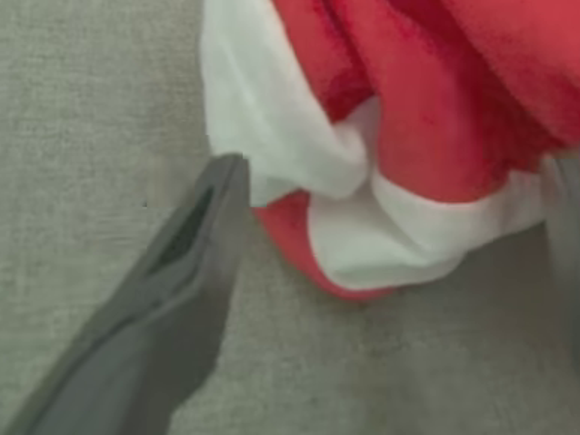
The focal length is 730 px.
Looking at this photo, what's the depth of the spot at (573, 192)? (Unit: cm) I'd estimate 9.5 cm.
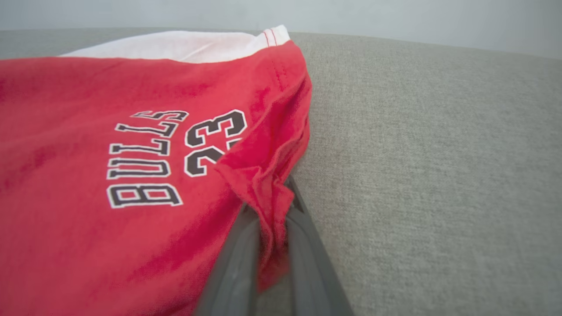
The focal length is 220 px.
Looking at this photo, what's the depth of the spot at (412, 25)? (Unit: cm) I'd estimate 31.9 cm.
